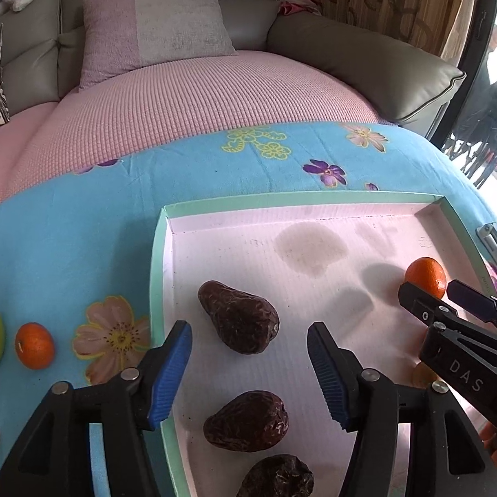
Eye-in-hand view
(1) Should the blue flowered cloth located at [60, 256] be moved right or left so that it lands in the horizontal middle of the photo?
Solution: right
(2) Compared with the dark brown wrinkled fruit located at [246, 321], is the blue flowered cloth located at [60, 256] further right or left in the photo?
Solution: left
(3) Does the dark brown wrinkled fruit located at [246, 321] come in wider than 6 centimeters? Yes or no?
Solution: no
